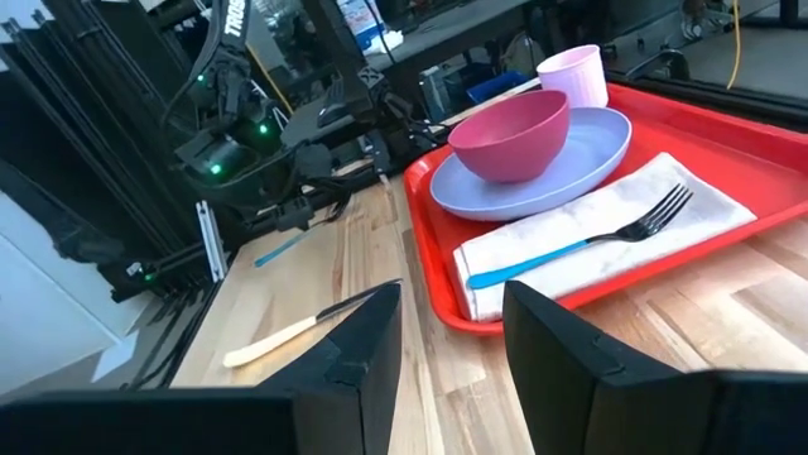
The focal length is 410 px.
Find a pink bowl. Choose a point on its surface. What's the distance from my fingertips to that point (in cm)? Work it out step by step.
Where the fingertips would meet: pixel (452, 298), depth ≈ 10.9 cm
Pink bowl: pixel (520, 156), depth ≈ 45.4 cm
Ahead = object depth - fingertip depth = 45.4 - 10.9 = 34.5 cm
Right of the fingertips ≈ 10.9 cm
Down from the fingertips ≈ -9.9 cm
Total distance = √(ahead² + right² + down²) = √(34.5² + 10.9² + (-9.9)²) = 37.5 cm
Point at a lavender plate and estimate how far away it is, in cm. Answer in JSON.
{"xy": [596, 119], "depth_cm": 52.6}
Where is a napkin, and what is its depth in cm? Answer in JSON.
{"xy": [612, 206], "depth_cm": 39.5}
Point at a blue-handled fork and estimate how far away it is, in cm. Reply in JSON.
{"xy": [640, 229], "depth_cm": 35.5}
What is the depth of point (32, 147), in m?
2.338
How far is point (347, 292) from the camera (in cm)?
49.2
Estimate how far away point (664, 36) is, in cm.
329.3
